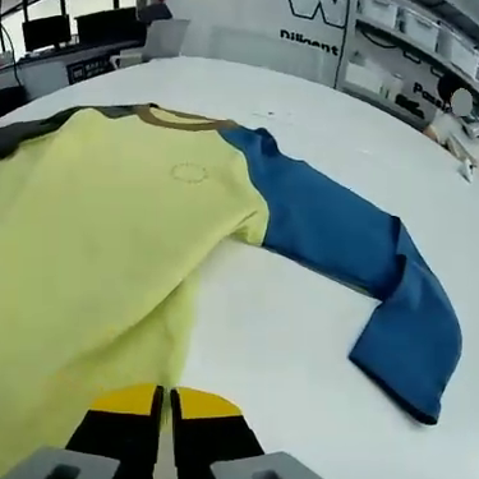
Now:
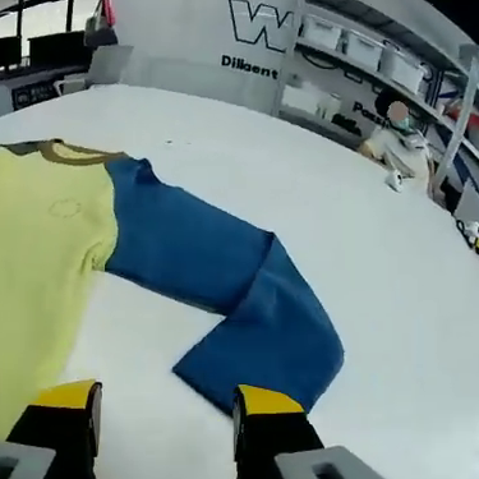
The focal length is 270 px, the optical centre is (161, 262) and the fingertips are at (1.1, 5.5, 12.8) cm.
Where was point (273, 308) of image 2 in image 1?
[419, 296]
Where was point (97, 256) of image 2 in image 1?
[249, 227]
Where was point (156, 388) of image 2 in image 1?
[335, 378]
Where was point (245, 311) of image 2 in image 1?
[400, 296]
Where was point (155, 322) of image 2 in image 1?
[317, 303]
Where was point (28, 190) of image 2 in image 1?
[137, 153]
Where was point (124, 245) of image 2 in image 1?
[276, 217]
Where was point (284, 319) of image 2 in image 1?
[426, 309]
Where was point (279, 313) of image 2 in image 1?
[423, 302]
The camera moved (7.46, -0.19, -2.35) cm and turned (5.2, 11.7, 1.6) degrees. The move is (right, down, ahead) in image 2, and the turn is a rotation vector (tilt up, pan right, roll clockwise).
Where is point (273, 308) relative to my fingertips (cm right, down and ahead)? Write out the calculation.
Same point in image 1: (419, 296)
Lens distortion: too large to triangulate
Depth by eye ≈ 17.6 cm
Right of the camera ≈ 7.9 cm
Down from the camera ≈ 3.2 cm
Offset = (right, down, depth) − fingertips = (7.9, 3.2, 17.6) − (1.1, 5.5, 12.8) = (6.8, -2.3, 4.8) cm
Is that point where the fingertips would close? no
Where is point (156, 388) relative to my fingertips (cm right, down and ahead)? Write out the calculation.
Same point in image 1: (335, 378)
Lens distortion: too large to triangulate
Depth by eye ≈ 14.9 cm
Right of the camera ≈ -0.3 cm
Down from the camera ≈ 7.5 cm
Offset = (right, down, depth) − fingertips = (-0.3, 7.5, 14.9) − (1.1, 5.5, 12.8) = (-1.4, 2.0, 2.1) cm
Is that point where the fingertips would close? no
